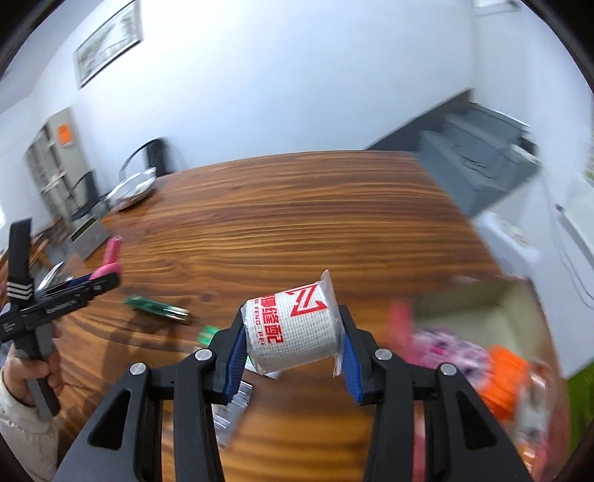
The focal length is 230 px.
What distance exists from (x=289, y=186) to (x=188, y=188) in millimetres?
292

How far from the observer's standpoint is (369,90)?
4.198 ft

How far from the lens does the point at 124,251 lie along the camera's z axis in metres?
0.394

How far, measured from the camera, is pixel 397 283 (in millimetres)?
261

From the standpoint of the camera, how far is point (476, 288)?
0.584 ft

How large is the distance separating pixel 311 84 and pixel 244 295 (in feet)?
5.464

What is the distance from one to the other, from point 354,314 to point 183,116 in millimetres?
2107

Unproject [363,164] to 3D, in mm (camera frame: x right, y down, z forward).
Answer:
(182, -227, 532)

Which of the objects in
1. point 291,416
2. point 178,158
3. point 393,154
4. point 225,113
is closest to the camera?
point 291,416

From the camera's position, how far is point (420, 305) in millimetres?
191

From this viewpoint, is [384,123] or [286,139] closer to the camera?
[384,123]

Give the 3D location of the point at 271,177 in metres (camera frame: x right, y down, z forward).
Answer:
(-0.048, -0.179, 0.521)

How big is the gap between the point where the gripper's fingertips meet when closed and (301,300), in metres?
0.025

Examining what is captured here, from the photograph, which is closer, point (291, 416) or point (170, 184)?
point (291, 416)

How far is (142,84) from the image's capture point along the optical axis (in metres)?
1.323

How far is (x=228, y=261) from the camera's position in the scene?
328 mm

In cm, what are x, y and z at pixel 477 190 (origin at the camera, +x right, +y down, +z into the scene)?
(89.8, -30.2, 80.2)

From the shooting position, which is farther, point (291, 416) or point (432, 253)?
point (432, 253)

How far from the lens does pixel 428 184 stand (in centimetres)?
43.5

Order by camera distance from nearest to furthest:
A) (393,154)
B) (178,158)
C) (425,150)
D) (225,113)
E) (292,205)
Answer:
(292,205) → (393,154) → (425,150) → (225,113) → (178,158)

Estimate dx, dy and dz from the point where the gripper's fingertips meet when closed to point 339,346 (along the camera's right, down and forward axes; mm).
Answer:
(22, 8, -29)

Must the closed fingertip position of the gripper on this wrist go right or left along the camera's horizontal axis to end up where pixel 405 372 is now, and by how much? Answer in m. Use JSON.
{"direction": "right", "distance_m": 0.038}

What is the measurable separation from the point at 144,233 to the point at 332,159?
502 mm

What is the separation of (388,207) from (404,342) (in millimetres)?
283

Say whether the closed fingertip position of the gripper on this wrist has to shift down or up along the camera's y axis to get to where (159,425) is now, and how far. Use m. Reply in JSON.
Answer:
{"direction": "down", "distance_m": 0.023}

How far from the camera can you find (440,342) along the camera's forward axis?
5.90 inches

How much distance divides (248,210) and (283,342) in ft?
1.166
